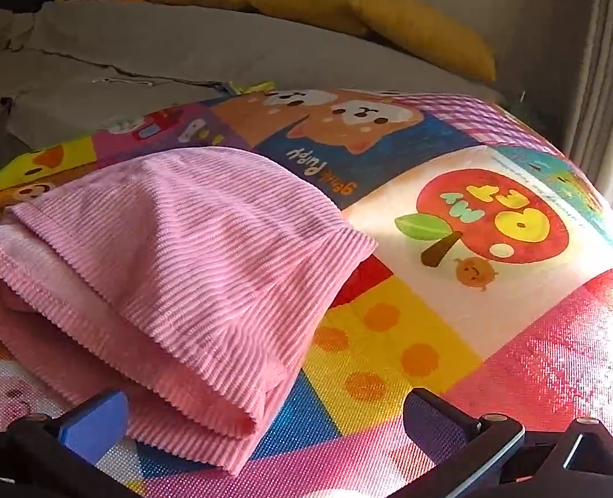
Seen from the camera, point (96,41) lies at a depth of 136.8 centimeters.
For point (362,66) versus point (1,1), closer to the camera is point (362,66).
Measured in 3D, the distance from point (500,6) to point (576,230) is 109.6 centimeters.
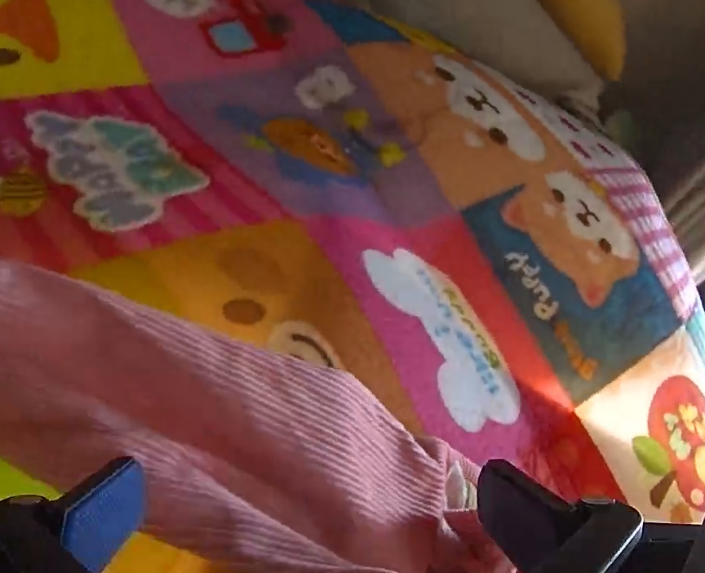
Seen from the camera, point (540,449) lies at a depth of 43.7 centimeters.
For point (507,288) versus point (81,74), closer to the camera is point (81,74).
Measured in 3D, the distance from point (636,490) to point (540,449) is 10.5 centimeters.
